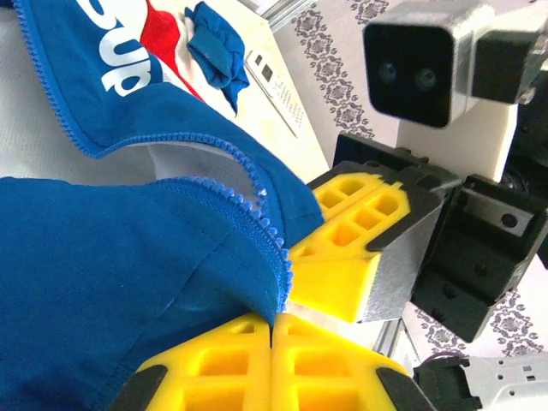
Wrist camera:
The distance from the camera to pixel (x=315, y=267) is 12.2 centimetres.
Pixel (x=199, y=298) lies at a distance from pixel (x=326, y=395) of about 3.9 centimetres.
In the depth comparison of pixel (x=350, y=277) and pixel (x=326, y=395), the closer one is pixel (x=326, y=395).
